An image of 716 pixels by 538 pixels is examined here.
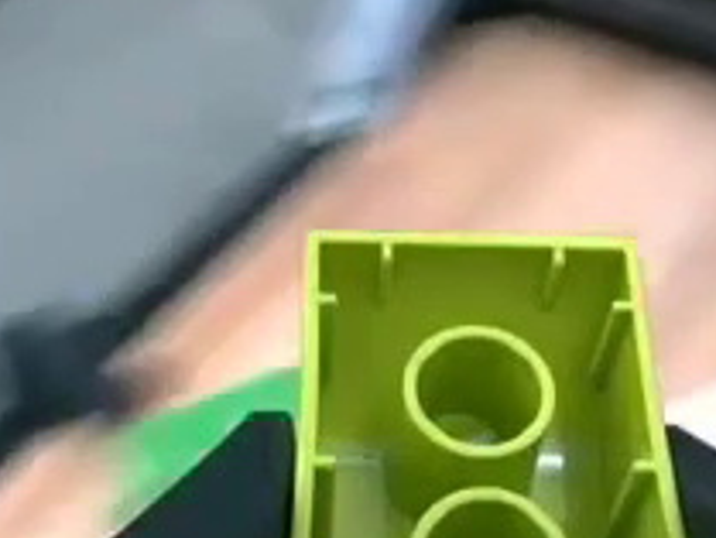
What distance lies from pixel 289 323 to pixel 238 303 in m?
0.02

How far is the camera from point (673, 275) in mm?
374

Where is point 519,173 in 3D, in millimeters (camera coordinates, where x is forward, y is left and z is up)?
(417, -60, 36)

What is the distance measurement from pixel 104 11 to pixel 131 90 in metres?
0.23

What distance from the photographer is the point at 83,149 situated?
4.901 feet

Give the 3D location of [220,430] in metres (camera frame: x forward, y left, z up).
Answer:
(0.294, 0.036, -0.042)

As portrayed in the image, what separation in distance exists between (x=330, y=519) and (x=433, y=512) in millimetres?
12

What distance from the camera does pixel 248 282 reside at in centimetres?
38.1

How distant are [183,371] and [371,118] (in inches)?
5.41

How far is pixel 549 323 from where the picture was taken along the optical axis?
108 millimetres

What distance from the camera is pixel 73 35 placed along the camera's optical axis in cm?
170.1

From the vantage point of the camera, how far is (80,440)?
1.099ft

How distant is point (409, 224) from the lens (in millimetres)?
398

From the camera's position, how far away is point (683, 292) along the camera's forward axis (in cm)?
36.8

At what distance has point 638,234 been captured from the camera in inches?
15.30

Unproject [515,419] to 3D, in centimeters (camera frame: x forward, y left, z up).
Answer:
(10.2, -1.4, -1.4)
